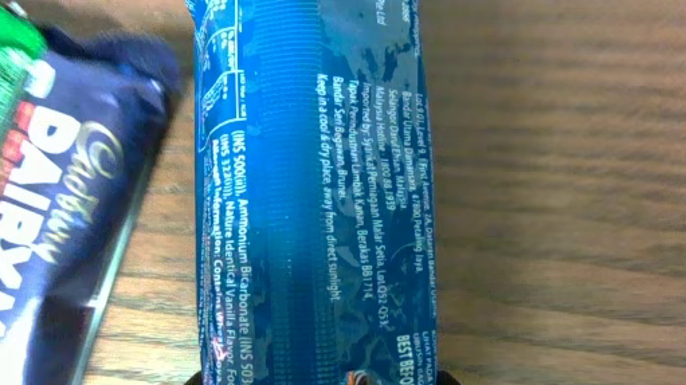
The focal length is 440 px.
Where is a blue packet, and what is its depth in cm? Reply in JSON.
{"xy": [317, 215], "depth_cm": 7.2}
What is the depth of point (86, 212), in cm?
10.0
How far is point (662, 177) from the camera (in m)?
0.110
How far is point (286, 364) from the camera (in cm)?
7.0
